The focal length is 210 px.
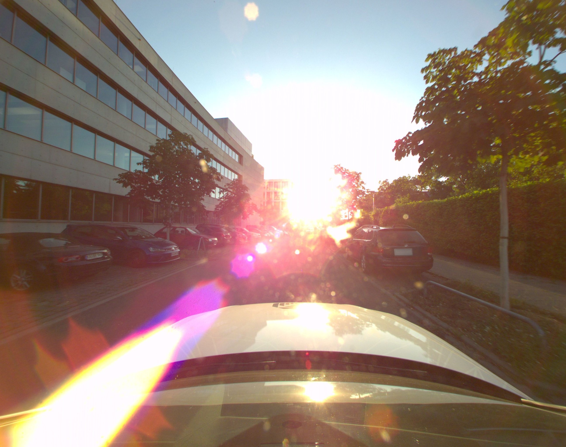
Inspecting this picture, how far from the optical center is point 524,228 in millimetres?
5948

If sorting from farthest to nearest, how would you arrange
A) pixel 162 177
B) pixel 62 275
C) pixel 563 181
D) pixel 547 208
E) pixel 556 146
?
1. pixel 162 177
2. pixel 563 181
3. pixel 547 208
4. pixel 62 275
5. pixel 556 146

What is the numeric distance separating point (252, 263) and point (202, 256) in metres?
2.86

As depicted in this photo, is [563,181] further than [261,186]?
No

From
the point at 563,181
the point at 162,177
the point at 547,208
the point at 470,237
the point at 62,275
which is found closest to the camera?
the point at 62,275

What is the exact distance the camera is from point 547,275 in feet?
18.7

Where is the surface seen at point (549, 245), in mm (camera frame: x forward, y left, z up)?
(5441, -6753, -595)

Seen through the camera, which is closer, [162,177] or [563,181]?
[563,181]

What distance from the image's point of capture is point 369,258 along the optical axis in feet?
20.2

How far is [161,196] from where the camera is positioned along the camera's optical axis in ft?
33.9

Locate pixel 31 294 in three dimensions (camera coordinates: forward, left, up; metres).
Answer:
(4.57, 5.51, -1.53)

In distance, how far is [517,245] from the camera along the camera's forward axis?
6152mm

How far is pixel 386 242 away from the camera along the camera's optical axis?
5759 mm

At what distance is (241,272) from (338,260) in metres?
4.14

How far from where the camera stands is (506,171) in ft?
12.2

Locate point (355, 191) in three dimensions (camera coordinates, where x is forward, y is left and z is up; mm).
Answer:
(12358, -4021, 1780)

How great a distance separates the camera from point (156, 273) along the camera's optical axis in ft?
22.3

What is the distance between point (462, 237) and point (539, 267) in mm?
2385

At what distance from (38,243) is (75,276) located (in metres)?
1.17

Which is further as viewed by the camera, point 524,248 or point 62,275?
point 524,248

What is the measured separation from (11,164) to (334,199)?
47.4 ft

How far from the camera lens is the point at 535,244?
5.69 meters

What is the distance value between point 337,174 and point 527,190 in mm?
8042
